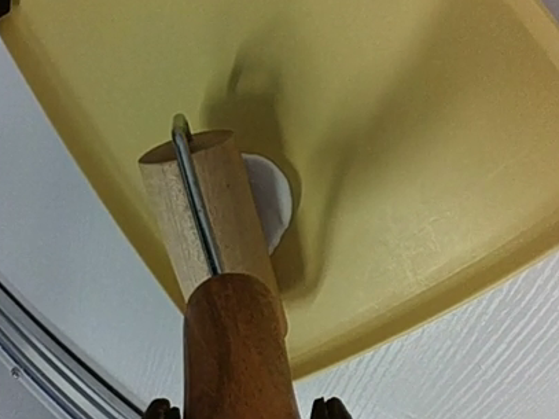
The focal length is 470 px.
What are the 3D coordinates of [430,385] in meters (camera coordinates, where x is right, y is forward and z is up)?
(0.073, 0.210, -0.085)

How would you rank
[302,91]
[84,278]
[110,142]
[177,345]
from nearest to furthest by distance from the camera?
[302,91]
[110,142]
[177,345]
[84,278]

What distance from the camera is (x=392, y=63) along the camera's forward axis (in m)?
0.170

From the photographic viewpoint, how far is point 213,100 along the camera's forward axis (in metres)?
0.211

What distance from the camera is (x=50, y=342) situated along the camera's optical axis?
0.354 m

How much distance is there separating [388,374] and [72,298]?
0.757 feet

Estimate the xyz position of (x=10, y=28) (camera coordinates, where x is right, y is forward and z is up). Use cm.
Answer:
(-17.3, 25.5, 11.5)

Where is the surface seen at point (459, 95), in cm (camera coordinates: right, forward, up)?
(6.7, 16.3, 4.1)

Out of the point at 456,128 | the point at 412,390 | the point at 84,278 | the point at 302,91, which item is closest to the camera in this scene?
the point at 456,128

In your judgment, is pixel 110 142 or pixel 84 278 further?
pixel 84 278

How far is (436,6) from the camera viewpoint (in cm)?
15.5

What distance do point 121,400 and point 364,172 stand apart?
0.272 meters

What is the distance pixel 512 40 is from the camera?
0.483ft

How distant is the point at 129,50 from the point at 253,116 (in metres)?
0.078

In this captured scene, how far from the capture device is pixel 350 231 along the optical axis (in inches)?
7.92

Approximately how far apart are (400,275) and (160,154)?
0.364ft

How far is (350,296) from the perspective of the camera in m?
0.211

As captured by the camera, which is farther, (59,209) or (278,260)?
(59,209)

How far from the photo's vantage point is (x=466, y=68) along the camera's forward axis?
0.158 meters

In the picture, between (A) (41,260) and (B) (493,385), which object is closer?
(B) (493,385)

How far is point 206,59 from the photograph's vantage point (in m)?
0.205

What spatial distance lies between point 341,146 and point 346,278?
0.059 metres

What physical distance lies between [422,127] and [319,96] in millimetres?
43
